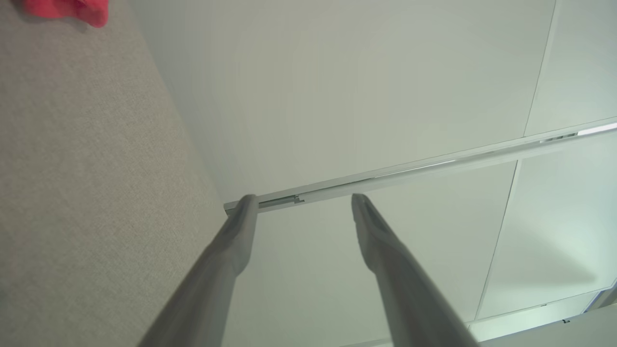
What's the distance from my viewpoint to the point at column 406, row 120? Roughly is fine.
0.67 meters.
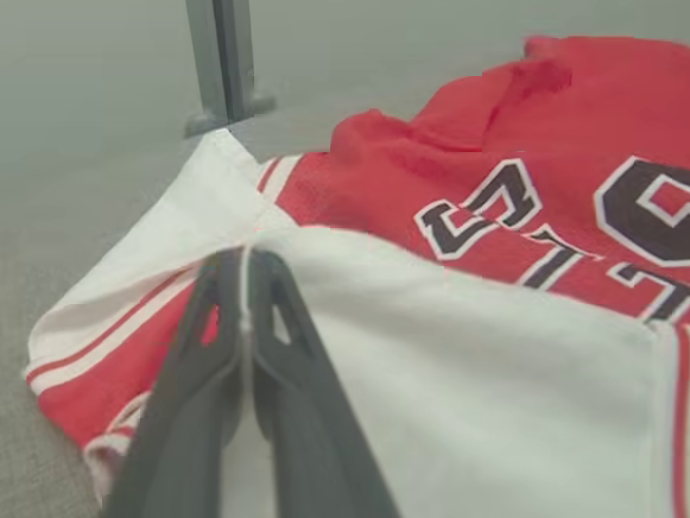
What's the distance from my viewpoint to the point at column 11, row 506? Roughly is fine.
0.15 meters.
